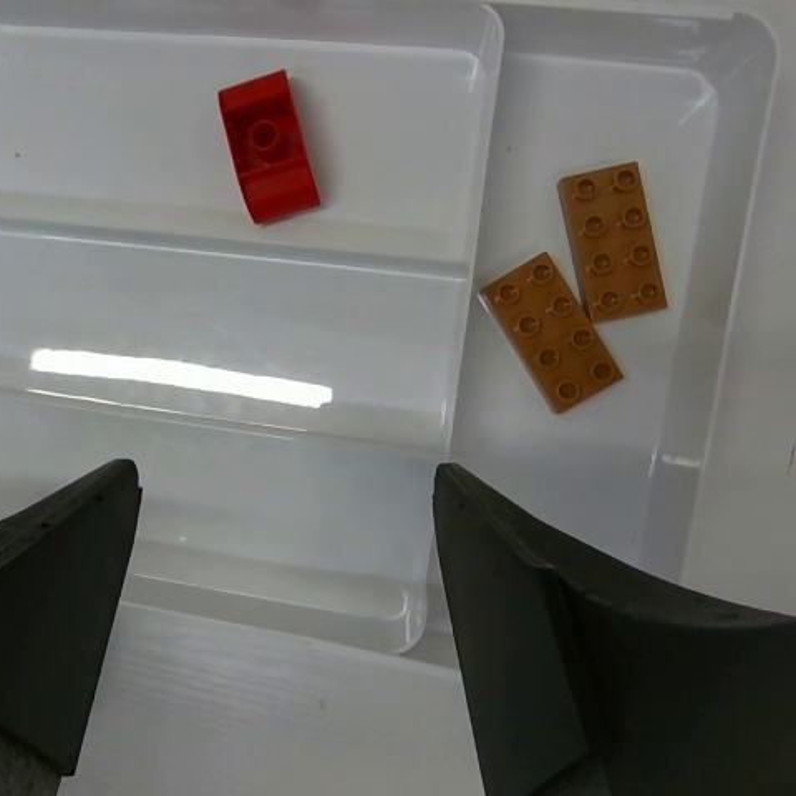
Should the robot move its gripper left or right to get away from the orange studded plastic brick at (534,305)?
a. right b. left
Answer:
b
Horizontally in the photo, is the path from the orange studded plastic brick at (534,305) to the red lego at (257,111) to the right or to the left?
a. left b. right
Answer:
a
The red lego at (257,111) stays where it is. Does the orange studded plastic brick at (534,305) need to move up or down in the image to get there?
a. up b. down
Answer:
a
